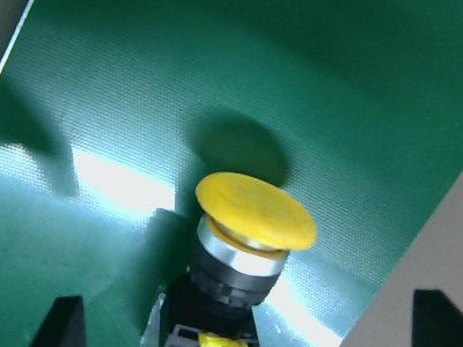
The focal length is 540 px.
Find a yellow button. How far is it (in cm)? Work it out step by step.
Location: (252, 208)
Opposite edges: (197, 189), (315, 233)
Size in the image = √((315 − 197)² + (233 − 189)²) = 126 px
Physical size ≈ 3.7 cm
Distance from the camera = focal length × physical size ÷ size in the image = 540 × 3.7 ÷ 126 = 15.9 cm
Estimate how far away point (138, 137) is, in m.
0.17
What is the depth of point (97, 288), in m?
0.18
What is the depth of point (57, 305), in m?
0.14
